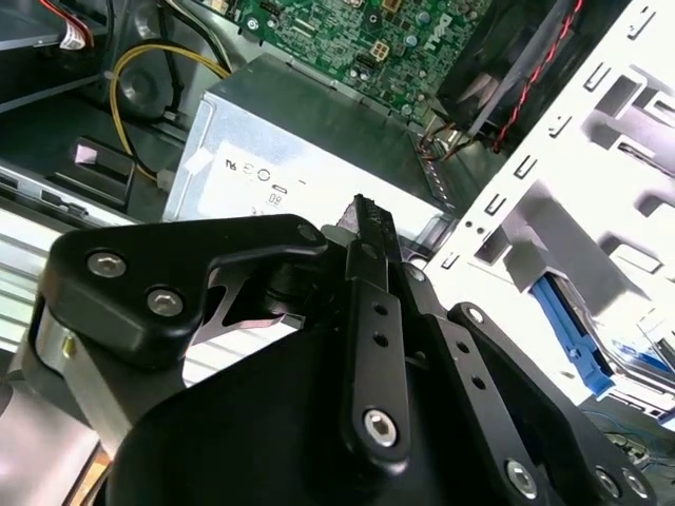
Operator: Between pixel (489, 19) and pixel (178, 287), which is at greater depth?
A) pixel (489, 19)
B) pixel (178, 287)
Robot: A) pixel (489, 19)
Operator: Pixel (146, 36) vs pixel (50, 183): is the first one farther from the camera?
A) Yes
B) No
Robot: A) Yes
Operator: What's the as-the-crow-flies distance from pixel (82, 383) to pixel (50, 183)?
A) 18.2 cm
B) 9.0 cm
Robot: A) 18.2 cm
Operator: depth of pixel (355, 99)
A) 33.0 cm
B) 17.1 cm
Robot: A) 33.0 cm
Operator: Please tell me the depth of pixel (412, 67) as seen from the camera.
A) 62.1 cm
B) 31.1 cm
C) 7.8 cm
D) 15.5 cm
Robot: B) 31.1 cm
Operator: How far is pixel (82, 383) from where the picture was taken?
A) 7.2 cm
B) 4.6 cm
Robot: A) 7.2 cm
Operator: How far is pixel (178, 287) located from pixel (146, 36)?
A) 31.2 cm
B) 63.5 cm
C) 44.5 cm
Robot: A) 31.2 cm
